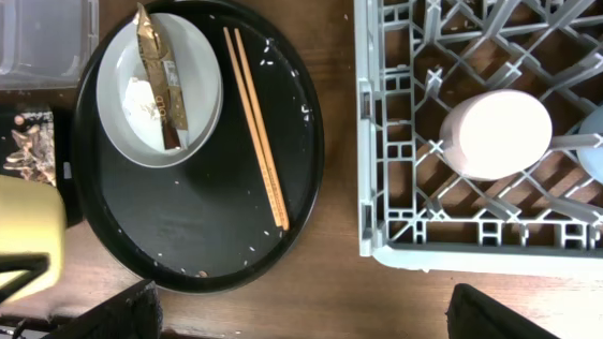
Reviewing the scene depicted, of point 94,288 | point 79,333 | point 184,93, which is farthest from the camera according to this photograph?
point 94,288

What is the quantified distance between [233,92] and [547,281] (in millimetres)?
387

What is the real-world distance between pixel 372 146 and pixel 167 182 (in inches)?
11.52

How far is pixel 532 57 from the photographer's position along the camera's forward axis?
0.994 feet

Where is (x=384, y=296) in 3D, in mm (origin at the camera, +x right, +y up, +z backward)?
(91, -139, -378)

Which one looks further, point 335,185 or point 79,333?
point 335,185

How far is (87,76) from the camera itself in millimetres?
466

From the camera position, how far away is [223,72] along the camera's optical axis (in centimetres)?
42.3

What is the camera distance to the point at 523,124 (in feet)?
0.768

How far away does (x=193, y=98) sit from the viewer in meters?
0.434

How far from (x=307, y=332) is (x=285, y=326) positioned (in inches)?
1.06

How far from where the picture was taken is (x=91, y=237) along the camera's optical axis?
0.507 metres

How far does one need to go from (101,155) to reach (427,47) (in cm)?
44.4

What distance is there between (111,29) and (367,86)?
0.396m

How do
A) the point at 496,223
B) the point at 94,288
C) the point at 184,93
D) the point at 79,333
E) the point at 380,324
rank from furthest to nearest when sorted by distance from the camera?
the point at 94,288
the point at 184,93
the point at 380,324
the point at 496,223
the point at 79,333

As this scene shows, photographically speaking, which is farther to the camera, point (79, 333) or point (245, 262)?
point (245, 262)

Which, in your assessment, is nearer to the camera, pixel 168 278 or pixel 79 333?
pixel 79 333

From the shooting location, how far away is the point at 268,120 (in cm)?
40.8

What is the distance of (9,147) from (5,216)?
1.126 ft

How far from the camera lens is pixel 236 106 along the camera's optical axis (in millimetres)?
419

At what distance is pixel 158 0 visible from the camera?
42.4 centimetres

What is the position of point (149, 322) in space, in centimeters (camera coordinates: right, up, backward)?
(-3.9, -4.0, -8.9)

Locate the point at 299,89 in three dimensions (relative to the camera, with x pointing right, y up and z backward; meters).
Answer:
(-0.002, 0.090, -0.394)
